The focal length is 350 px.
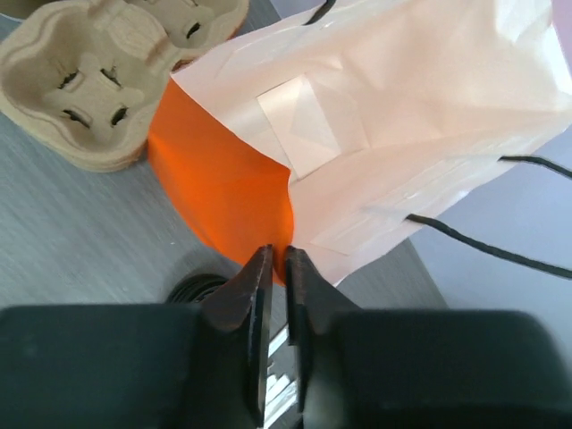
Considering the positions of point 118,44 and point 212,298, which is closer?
point 212,298

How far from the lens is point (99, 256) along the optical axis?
0.341 metres

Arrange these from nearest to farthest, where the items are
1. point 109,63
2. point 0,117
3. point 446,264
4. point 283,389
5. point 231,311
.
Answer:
point 231,311
point 109,63
point 0,117
point 283,389
point 446,264

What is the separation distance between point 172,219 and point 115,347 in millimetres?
355

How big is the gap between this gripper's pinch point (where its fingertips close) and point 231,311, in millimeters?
71

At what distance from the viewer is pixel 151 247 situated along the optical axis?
14.26 inches

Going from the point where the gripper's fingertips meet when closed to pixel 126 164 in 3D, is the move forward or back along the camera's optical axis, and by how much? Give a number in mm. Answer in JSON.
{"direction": "forward", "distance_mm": 138}

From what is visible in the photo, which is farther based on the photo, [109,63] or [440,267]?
[440,267]

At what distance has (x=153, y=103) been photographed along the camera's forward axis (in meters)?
0.272

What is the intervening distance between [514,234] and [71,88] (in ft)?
1.464

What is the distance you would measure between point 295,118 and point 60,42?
0.210m

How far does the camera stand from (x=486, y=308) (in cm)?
48.6

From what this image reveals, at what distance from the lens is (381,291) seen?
493mm

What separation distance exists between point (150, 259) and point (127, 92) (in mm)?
164

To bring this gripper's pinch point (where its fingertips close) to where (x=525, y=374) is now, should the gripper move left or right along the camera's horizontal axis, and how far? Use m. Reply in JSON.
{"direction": "right", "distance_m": 0.024}

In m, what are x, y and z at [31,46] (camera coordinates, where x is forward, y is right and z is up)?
(0.239, -0.176, 0.115)

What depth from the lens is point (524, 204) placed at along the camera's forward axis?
341mm

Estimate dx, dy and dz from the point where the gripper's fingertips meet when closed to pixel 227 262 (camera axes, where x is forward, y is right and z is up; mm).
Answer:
(249, -65, -37)

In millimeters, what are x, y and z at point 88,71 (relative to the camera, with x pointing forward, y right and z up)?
(286, -165, 118)

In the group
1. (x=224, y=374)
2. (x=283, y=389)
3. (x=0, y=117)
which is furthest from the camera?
(x=283, y=389)

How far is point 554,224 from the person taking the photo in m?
0.330

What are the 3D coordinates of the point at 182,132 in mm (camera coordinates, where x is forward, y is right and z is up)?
(197, -59, 46)

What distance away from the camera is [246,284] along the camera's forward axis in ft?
0.327

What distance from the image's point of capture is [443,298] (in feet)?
1.802

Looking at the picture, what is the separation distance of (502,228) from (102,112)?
0.413 metres

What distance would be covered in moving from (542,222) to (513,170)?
0.205 feet

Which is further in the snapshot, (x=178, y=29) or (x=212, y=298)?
(x=178, y=29)
